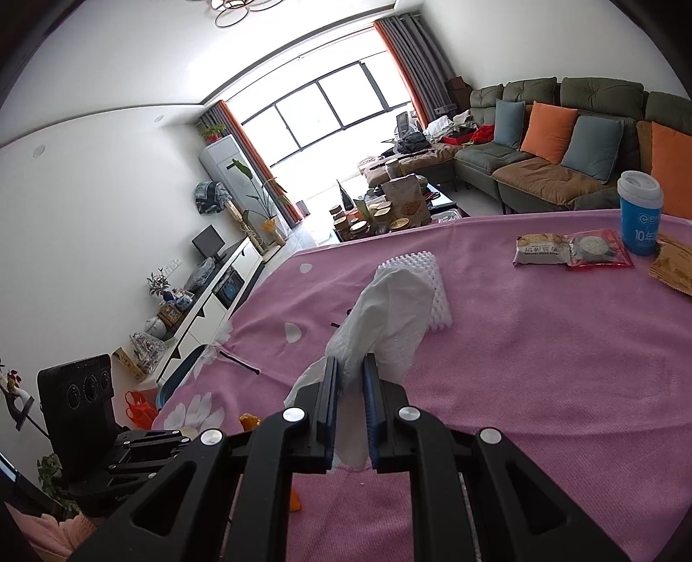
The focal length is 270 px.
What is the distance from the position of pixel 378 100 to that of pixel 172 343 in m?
4.246

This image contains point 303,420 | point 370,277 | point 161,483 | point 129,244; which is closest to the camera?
point 161,483

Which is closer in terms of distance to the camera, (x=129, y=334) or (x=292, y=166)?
(x=129, y=334)

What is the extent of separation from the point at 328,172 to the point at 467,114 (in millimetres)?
2588

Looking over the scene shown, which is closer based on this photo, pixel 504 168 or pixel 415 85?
pixel 504 168

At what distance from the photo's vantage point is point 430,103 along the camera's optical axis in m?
2.565

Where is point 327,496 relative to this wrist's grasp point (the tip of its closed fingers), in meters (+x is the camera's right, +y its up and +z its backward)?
(-0.016, -0.099, -0.017)

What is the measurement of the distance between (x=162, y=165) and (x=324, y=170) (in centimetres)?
268.9

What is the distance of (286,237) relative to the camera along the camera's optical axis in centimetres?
329.6

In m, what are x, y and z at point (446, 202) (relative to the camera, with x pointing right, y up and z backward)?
(0.452, 0.453, -1.130)

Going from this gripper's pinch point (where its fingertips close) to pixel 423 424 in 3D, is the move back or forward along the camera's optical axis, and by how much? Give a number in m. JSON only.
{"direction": "back", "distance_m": 0.059}

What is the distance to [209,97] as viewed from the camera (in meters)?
2.308

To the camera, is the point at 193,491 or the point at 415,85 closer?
the point at 193,491

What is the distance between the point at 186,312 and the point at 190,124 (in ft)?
9.284

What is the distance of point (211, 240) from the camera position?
2.533 m

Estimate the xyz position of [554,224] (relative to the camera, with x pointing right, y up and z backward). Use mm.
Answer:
(236, 86, -230)

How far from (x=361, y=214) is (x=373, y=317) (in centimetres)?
120.3

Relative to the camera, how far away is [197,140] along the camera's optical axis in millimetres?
2737

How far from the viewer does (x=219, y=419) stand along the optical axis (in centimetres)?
24.9

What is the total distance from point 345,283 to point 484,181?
5.551 ft

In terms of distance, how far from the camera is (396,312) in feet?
0.406

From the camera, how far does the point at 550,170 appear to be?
3.200 ft

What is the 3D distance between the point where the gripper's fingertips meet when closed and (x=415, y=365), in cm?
9.2

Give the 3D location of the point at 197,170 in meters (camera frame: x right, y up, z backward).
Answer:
(-1.920, 1.628, -2.671)

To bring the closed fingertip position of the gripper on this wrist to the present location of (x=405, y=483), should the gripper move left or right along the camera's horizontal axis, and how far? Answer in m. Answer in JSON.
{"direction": "right", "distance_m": 0.034}

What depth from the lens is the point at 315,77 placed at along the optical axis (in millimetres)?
3040

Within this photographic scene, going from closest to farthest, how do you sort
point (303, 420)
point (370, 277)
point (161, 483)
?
point (161, 483)
point (303, 420)
point (370, 277)
